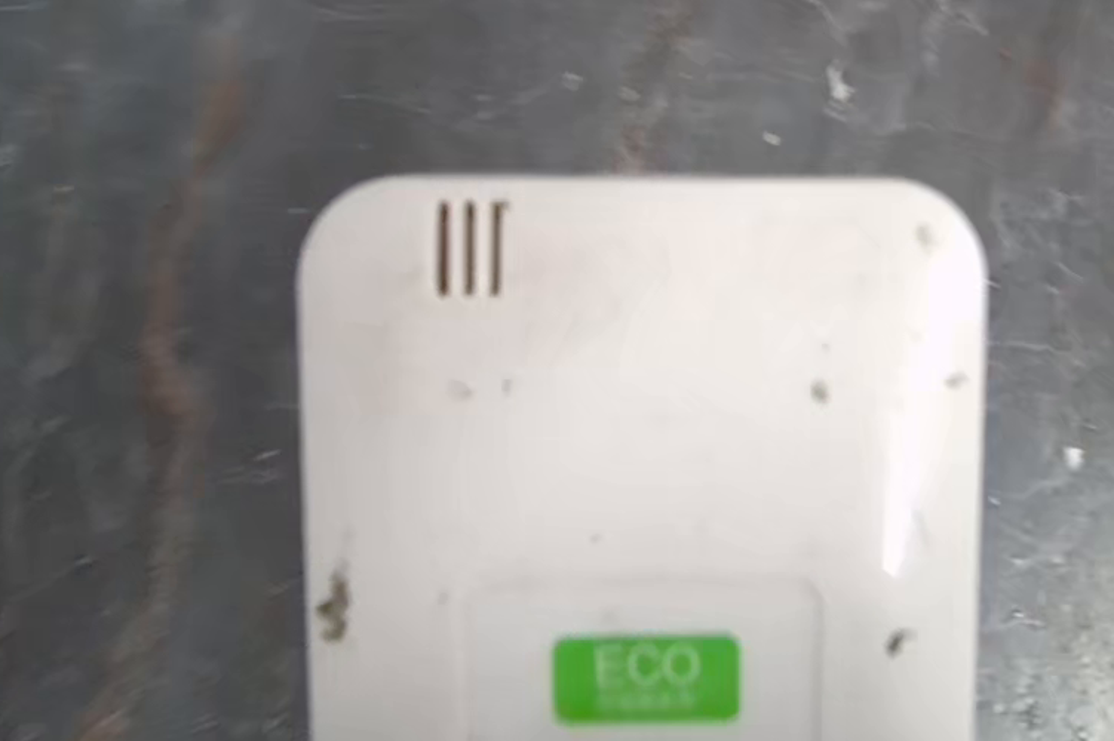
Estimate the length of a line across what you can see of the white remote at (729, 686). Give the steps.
Physical span ≈ 5.4 cm
Opposite edges: (307, 686), (975, 686)
Apparent span = 975 - 307 = 668 px
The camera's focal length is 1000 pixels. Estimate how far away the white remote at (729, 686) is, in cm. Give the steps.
Distance from the camera = focal length · physical span / apparent span = 1000 · 5.4 / 668 = 8.1 cm
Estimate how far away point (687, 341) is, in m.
0.077
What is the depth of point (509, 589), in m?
0.079
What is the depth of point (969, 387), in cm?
7.9
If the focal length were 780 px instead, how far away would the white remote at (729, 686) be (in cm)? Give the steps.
Distance from the camera = focal length · physical span / apparent span = 780 · 5.4 / 668 = 6.3 cm
